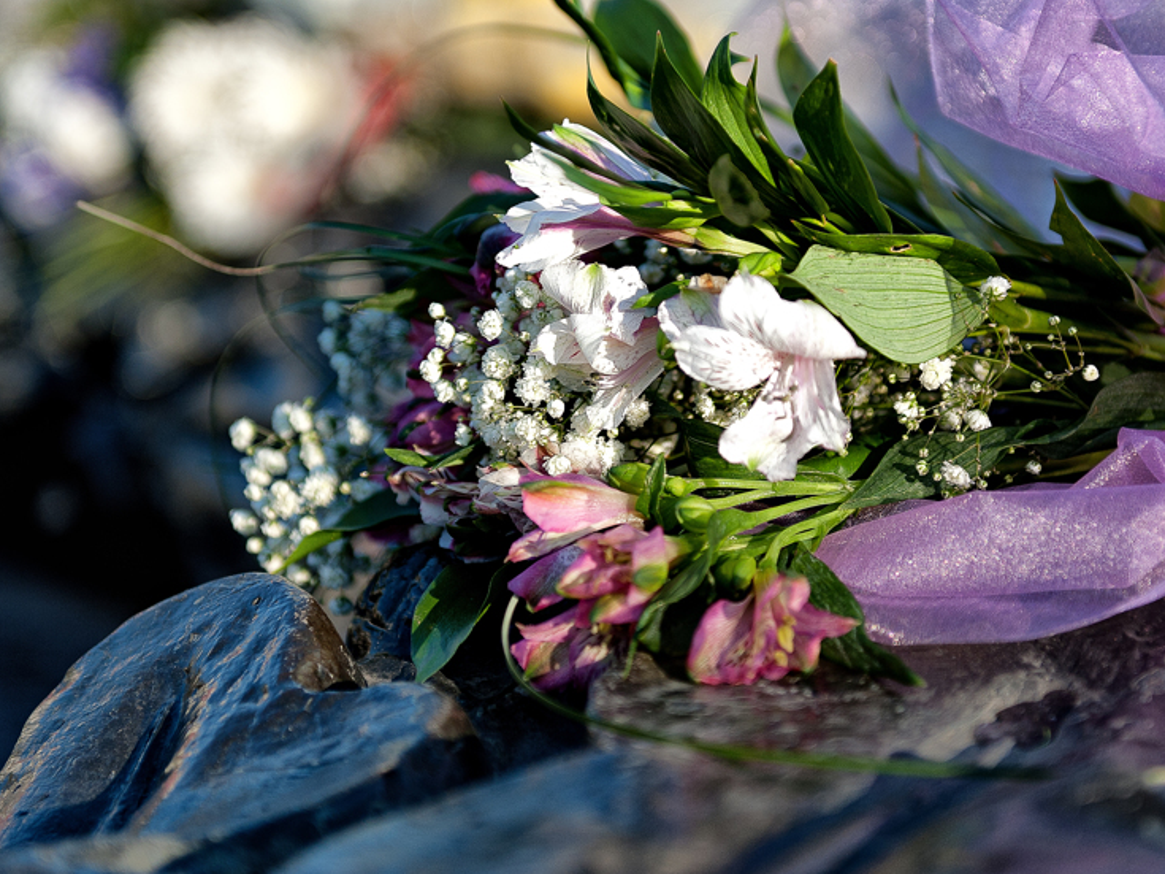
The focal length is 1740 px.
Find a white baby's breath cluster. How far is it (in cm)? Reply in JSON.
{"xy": [528, 381], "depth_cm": 52.3}
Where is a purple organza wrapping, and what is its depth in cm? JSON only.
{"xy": [1153, 116], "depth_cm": 52.2}
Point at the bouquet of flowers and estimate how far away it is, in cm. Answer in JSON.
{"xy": [866, 306], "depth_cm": 49.7}
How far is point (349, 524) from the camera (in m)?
0.616
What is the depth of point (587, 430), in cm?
52.6
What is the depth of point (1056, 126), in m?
0.537
